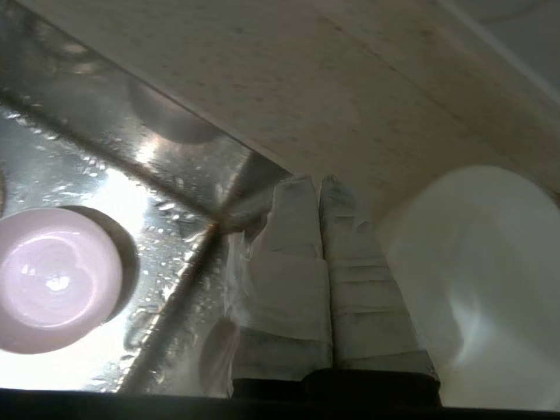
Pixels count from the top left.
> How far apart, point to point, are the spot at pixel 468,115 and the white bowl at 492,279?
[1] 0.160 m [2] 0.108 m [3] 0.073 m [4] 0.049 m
2
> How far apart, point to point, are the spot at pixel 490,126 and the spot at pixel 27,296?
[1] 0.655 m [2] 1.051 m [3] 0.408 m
3
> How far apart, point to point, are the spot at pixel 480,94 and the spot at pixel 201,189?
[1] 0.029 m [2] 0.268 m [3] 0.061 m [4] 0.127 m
2
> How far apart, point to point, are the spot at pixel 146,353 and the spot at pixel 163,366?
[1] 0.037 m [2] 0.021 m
2
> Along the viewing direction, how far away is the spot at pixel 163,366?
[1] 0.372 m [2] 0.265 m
1
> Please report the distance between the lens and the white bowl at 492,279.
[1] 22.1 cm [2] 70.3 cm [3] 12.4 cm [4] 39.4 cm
1
